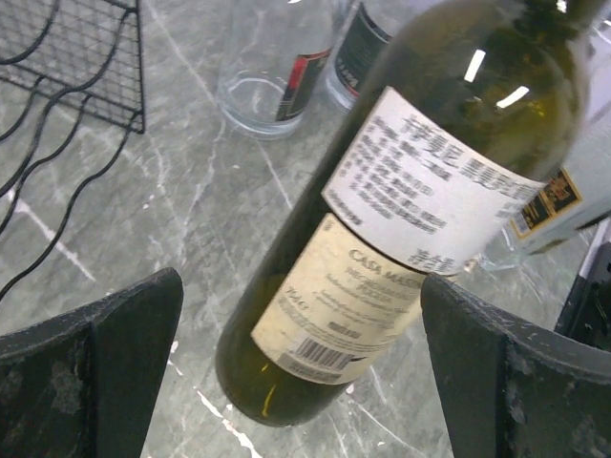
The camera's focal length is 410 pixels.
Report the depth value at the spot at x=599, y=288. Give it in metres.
Around 0.456 metres.
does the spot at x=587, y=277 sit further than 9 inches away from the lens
Yes
